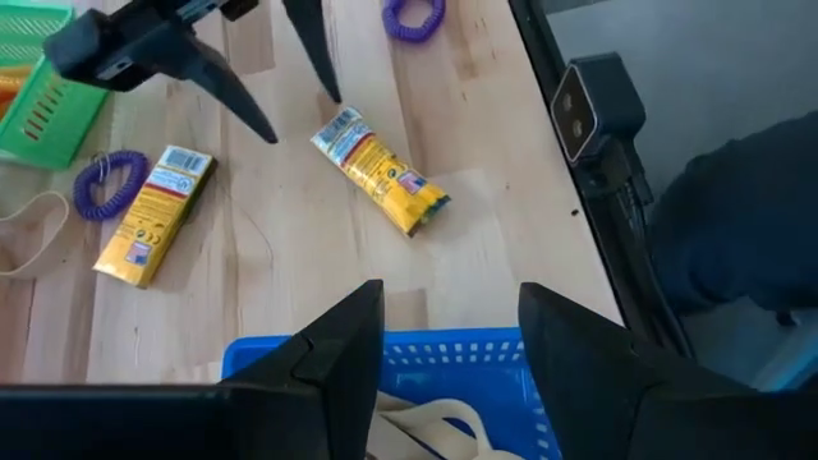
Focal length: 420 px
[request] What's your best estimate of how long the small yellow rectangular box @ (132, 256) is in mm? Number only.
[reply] 93
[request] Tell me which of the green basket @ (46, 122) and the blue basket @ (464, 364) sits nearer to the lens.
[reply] blue basket
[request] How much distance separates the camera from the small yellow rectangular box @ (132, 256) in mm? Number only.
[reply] 256
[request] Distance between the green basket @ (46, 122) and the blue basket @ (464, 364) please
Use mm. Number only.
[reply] 319
